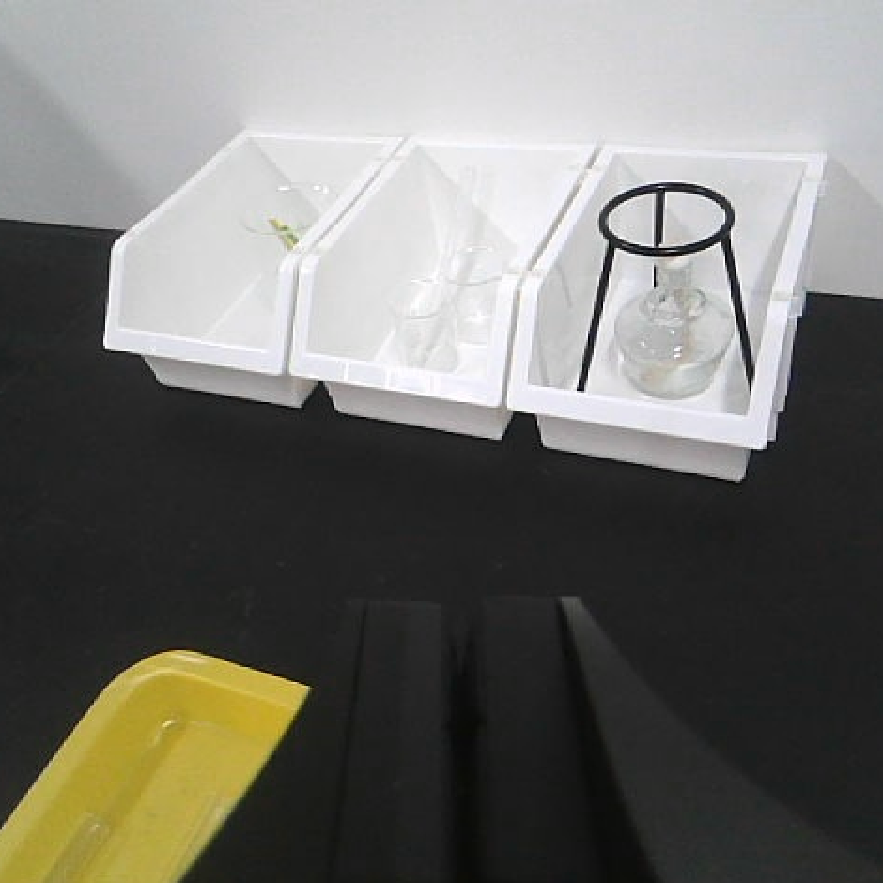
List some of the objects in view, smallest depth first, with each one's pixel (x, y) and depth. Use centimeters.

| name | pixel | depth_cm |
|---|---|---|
| white plastic bin | [714, 433] | 53.4 |
| white plastic bin | [203, 286] | 76.8 |
| white plastic bin | [466, 220] | 77.5 |

